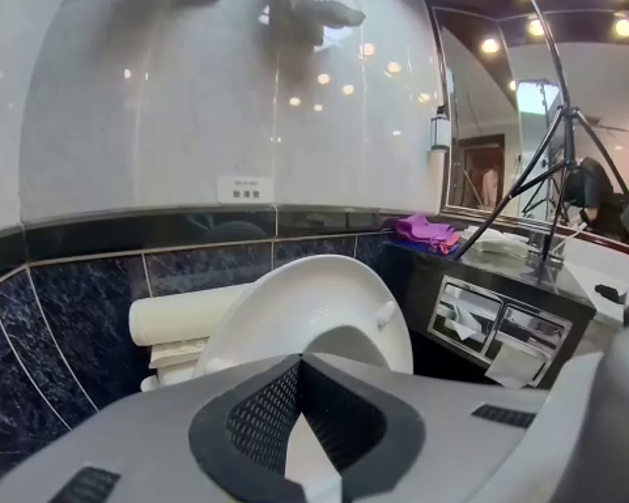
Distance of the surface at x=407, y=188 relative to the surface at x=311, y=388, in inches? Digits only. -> 25.1
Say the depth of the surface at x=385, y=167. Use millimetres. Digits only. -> 509
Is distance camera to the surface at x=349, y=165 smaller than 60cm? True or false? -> True
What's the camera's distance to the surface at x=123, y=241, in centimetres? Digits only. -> 22.9
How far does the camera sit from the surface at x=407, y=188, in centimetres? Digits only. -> 58.7
